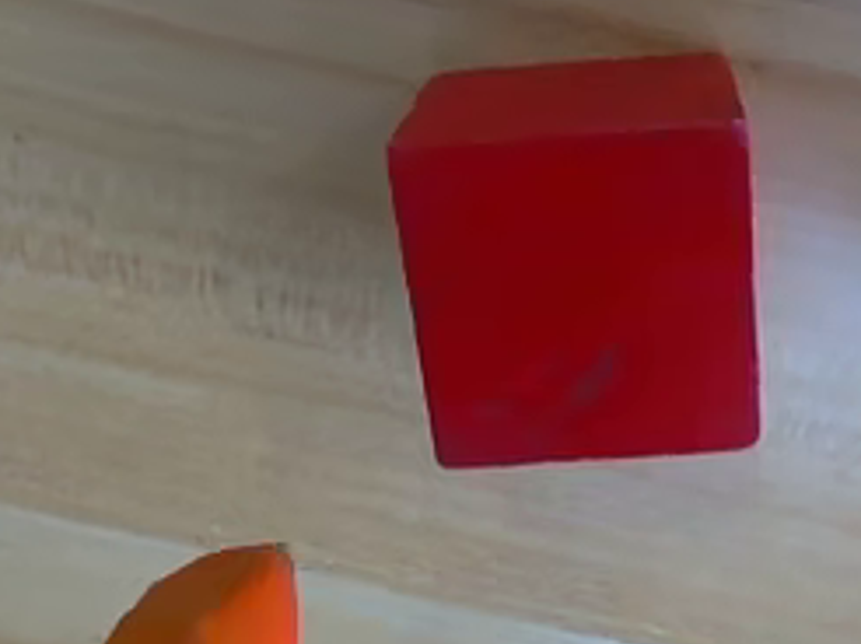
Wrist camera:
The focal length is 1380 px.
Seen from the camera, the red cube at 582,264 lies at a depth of six inches.
